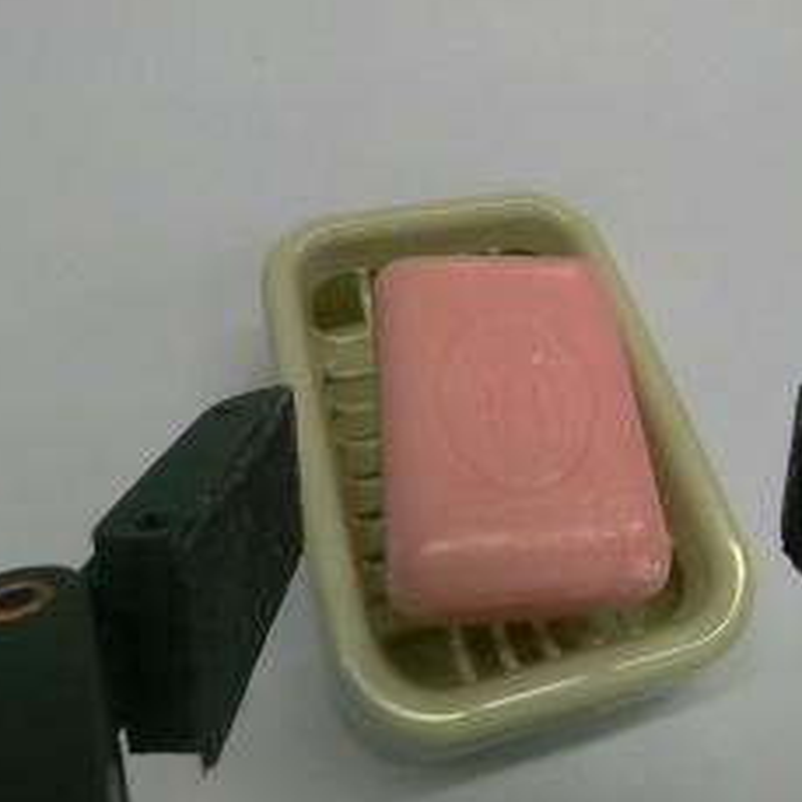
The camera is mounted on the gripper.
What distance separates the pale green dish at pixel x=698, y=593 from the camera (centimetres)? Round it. around 15 cm
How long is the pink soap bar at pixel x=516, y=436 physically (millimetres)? around 75 mm
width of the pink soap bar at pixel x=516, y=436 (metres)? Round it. around 0.05 m
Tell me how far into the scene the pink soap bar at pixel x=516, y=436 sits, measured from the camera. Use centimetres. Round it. around 14 cm
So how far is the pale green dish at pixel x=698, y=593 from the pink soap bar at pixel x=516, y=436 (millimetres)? around 50 mm
